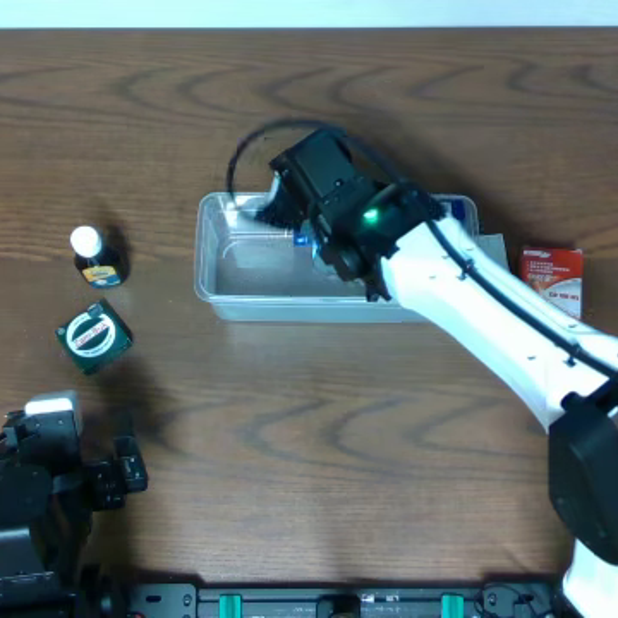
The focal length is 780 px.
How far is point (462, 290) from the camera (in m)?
0.530
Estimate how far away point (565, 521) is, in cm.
52.4
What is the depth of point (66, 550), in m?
0.652
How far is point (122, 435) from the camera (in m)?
0.737
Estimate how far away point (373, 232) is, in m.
0.579
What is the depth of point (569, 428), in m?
0.447
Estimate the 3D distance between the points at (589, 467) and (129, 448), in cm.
43.5
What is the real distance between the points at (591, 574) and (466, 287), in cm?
26.1
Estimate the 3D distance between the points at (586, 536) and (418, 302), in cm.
19.3
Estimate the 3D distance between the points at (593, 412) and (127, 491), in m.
0.472
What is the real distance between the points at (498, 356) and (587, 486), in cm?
10.0
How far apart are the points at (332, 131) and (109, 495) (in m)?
0.391
